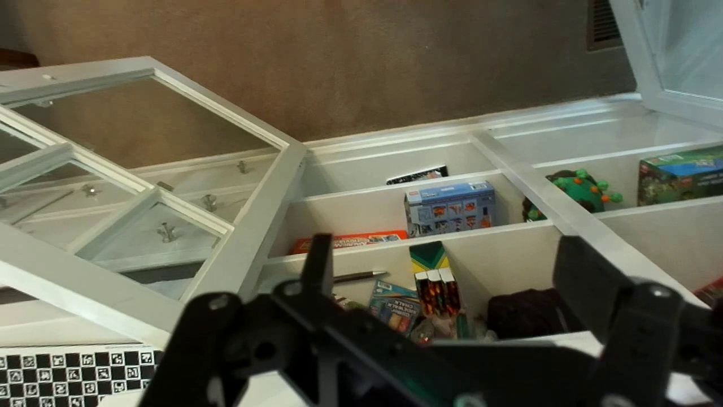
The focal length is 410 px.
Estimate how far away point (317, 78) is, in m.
1.280
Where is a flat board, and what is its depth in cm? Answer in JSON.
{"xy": [73, 372], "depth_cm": 56.8}
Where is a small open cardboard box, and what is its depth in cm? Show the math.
Pixel: (429, 261)
Endpoints: (426, 243), (443, 316)
Apparent span = √((443 - 426)² + (316 - 243)²) = 75 px
True span ≈ 12.2 cm
Depth = focal length × true span / apparent span = 410 × 12.2 / 75 = 66.7 cm
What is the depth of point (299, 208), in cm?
99.3
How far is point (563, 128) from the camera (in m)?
1.191
